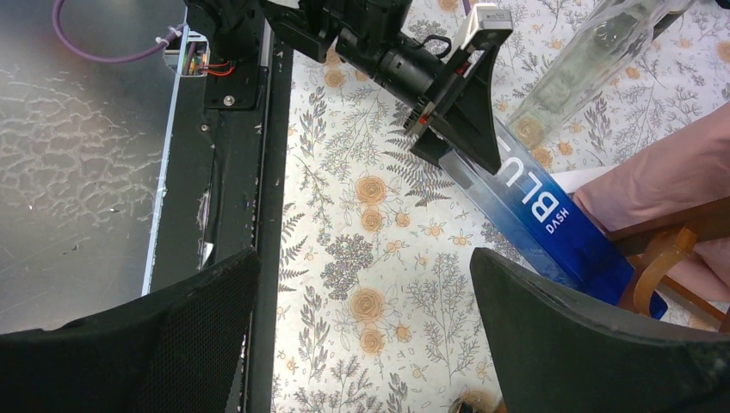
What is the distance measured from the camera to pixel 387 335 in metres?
0.444

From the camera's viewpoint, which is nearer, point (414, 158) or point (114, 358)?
point (114, 358)

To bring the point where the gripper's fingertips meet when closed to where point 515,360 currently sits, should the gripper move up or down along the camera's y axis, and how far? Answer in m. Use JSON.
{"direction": "down", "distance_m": 0.025}

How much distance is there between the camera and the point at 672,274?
0.445 metres

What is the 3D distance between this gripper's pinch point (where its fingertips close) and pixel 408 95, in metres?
0.268

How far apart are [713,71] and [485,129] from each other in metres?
0.474

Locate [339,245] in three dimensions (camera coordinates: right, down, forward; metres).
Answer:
(-0.037, 0.044, 0.471)

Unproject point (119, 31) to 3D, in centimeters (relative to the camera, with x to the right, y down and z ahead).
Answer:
(-36.7, -26.4, 54.2)

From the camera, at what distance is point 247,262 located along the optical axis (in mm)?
134

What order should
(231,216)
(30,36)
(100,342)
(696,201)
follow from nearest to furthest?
1. (100,342)
2. (696,201)
3. (231,216)
4. (30,36)

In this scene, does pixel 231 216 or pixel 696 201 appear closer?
pixel 696 201

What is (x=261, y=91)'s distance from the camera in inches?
20.55

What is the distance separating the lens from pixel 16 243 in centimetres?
45.7

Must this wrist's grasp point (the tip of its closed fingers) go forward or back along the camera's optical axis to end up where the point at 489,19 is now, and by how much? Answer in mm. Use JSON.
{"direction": "forward", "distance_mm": 154}

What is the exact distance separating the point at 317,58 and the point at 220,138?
7.65 inches

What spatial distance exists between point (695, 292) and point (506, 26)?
400 mm

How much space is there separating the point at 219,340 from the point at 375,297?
35.6cm

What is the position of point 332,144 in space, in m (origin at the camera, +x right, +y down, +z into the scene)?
(-0.049, -0.089, 0.506)

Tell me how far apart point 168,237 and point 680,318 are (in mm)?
646

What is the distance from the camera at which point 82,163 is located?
486 millimetres

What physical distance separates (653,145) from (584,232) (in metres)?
0.100

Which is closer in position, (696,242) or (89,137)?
(696,242)

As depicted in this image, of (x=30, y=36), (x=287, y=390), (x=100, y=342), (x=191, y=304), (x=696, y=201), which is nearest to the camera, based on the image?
(x=100, y=342)

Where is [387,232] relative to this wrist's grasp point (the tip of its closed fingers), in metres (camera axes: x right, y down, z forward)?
(0.025, 0.010, 0.327)

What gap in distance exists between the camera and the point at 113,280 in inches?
17.67

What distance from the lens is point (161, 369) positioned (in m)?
0.079

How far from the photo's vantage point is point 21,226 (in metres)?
0.462
